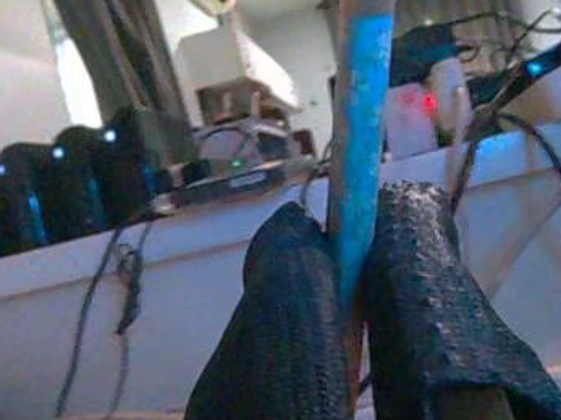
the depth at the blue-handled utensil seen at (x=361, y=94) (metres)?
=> ~0.082 m
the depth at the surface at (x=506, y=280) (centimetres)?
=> ~50.2 cm
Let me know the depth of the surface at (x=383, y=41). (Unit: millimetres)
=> ~83 mm
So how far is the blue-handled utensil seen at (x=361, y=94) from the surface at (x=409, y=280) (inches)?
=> ~1.0 in
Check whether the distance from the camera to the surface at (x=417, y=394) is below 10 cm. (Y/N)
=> Y
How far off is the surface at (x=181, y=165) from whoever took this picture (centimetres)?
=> ~65.0 cm
